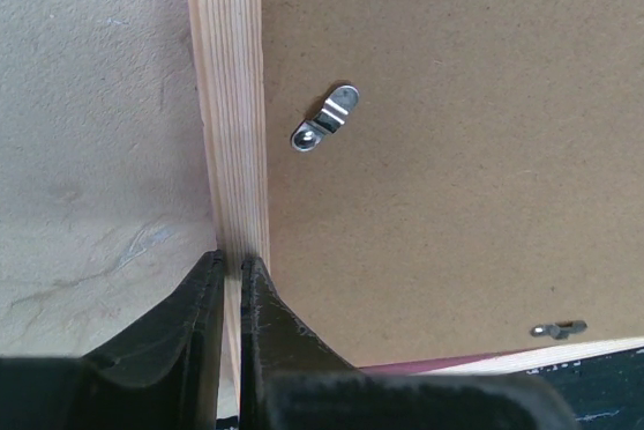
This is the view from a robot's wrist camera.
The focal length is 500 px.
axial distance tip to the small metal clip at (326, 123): 2 centimetres
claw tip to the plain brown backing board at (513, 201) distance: 10 centimetres
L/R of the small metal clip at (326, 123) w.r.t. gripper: right
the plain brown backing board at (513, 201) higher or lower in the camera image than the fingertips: higher
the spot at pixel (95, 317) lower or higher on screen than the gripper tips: lower
